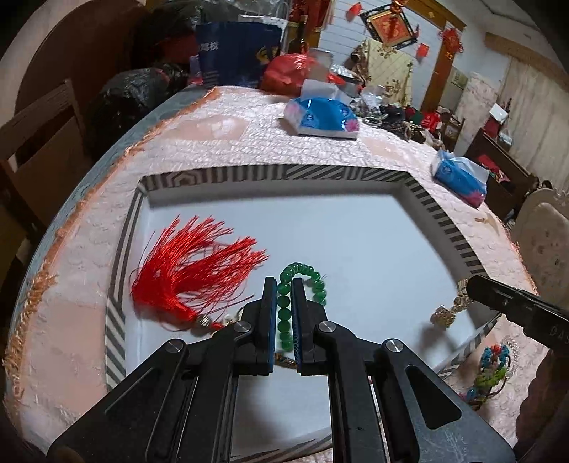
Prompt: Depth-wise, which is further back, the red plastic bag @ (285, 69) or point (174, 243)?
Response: the red plastic bag @ (285, 69)

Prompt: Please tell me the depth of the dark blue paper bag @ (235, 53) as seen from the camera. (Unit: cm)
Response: 53.5 cm

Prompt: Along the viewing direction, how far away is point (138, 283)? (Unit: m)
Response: 0.133 m

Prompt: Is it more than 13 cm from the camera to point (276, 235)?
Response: yes

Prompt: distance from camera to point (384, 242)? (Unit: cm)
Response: 21.3 cm

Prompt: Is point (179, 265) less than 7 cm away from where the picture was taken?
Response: no

